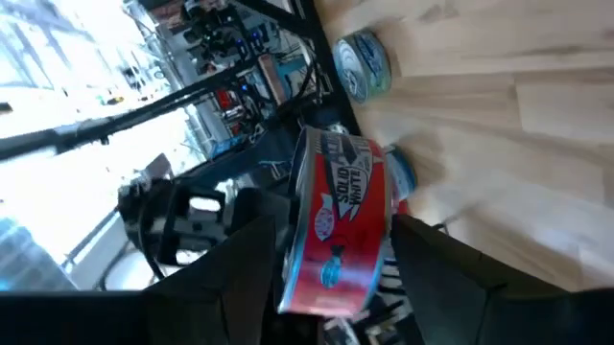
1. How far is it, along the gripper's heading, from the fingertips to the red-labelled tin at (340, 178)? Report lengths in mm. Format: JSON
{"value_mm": 14}
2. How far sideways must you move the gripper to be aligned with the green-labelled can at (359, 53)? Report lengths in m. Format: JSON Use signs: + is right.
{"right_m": 0.045}
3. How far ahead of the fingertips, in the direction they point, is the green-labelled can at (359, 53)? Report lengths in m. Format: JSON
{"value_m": 0.279}
